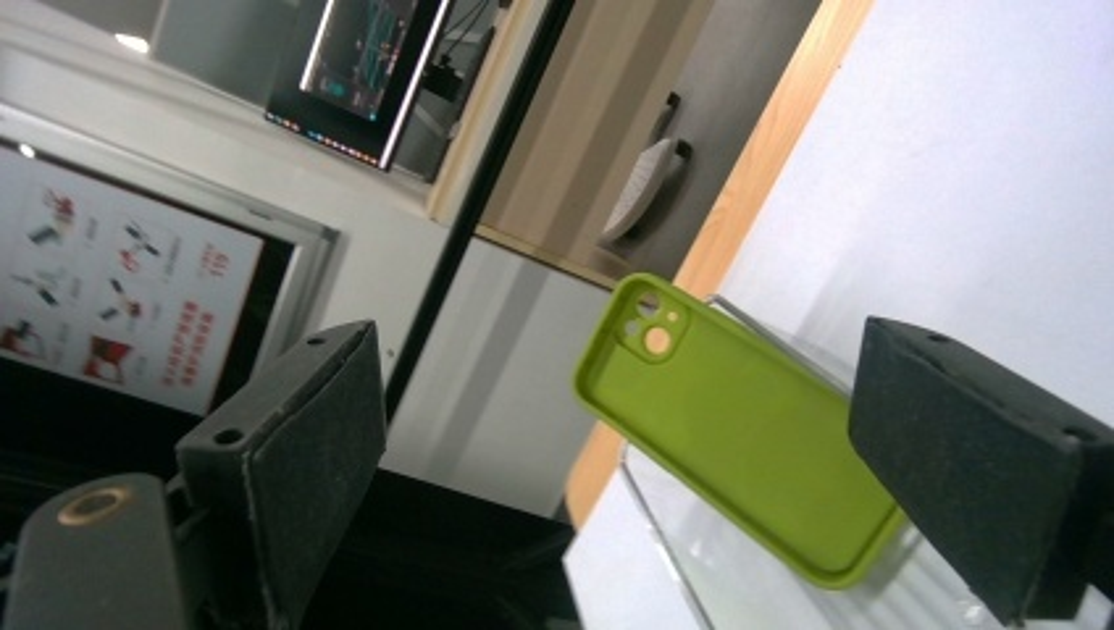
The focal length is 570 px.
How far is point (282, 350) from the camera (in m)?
1.351
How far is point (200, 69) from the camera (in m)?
1.694
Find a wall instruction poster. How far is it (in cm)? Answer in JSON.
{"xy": [124, 274], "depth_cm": 121.8}
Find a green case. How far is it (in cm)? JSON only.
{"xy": [694, 387], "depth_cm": 26.7}
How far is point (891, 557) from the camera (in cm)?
22.3
